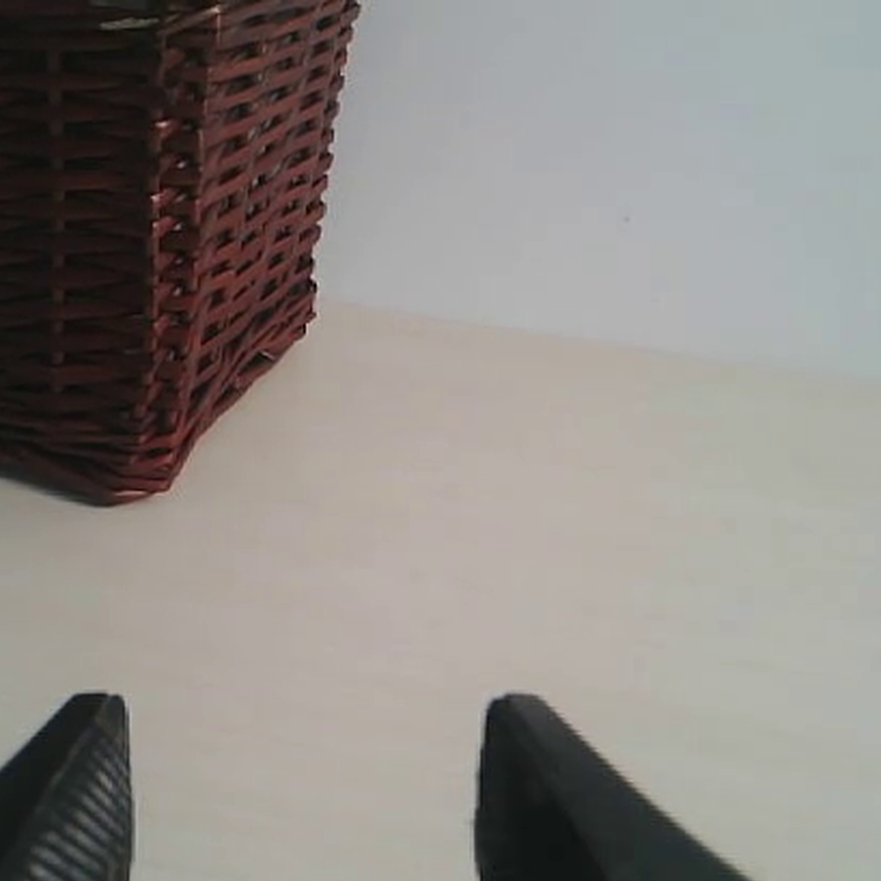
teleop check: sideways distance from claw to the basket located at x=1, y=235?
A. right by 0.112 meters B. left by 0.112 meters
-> B. left by 0.112 meters
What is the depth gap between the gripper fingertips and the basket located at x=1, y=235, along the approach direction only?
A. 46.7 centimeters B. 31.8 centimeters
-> B. 31.8 centimeters
